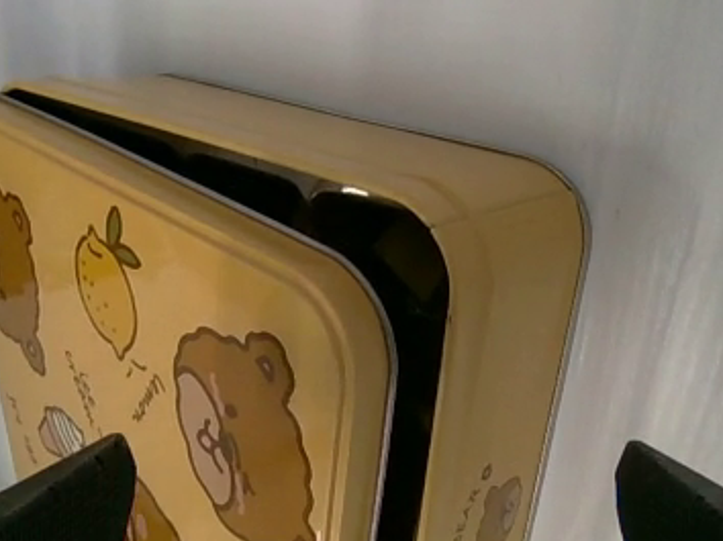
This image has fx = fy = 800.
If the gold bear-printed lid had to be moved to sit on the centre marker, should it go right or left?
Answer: Right
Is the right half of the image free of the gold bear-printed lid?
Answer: Yes
